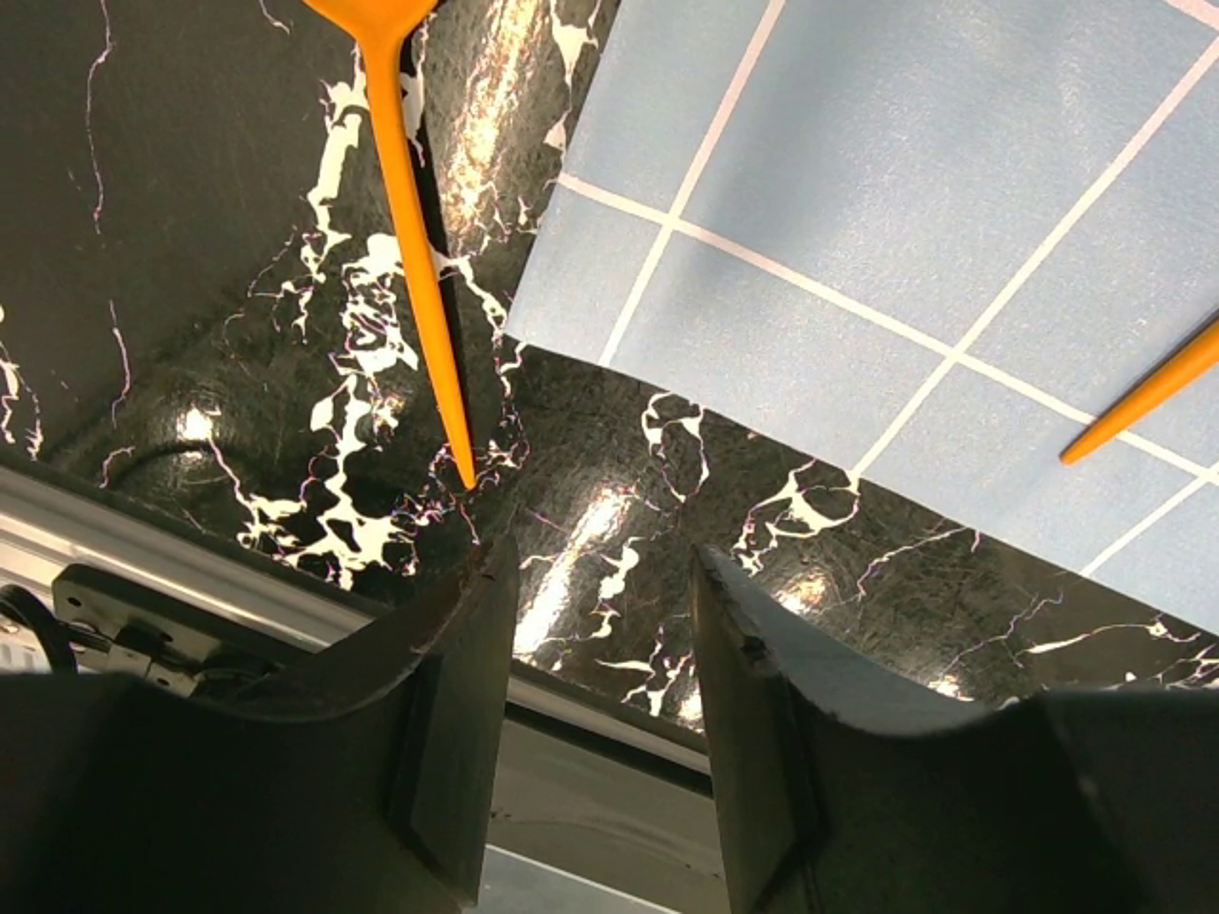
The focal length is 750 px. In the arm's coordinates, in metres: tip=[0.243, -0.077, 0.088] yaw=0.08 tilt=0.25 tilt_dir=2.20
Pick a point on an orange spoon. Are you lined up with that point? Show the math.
Orange spoon: at (378, 42)
Going straight down, the gripper lands at: (643, 367)
Error right in the image ≈ -0.062 m
Error up in the image ≈ 0.080 m
Image right, in the arm's axes = (cos(yaw), sin(yaw)) = (cos(0.08), sin(0.08)) = (0.997, 0.080)
Image up, in the arm's axes = (-sin(yaw), cos(yaw)) = (-0.080, 0.997)
Move = error right * image right + error up * image up = -0.062 * (0.997, 0.080) + 0.080 * (-0.080, 0.997) = (-0.068, 0.075) m
Target = tip + move = (0.243, -0.077) + (-0.068, 0.075) = (0.175, -0.002) m
Length of the move = sqrt((-0.068)^2 + 0.075^2) = 0.101 m
Lined up (within 0.02 m)? 0.101 >= 0.02, so no
